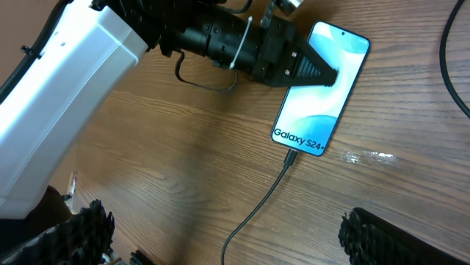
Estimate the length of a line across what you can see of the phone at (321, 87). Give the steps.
Actual size ≈ 16.6 cm
Edges: (297, 148), (344, 29)
Apparent size = √((344 - 297)² + (148 - 29)²) = 128 px
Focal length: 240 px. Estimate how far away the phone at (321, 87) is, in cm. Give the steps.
Depth = focal length · actual size / apparent size = 240 · 16.6 / 128 = 31.1 cm
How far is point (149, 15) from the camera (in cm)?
20.3
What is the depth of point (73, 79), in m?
0.182
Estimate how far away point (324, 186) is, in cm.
32.4
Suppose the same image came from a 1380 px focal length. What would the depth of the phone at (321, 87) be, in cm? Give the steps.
Depth = focal length · actual size / apparent size = 1380 · 16.6 / 128 = 179.0 cm
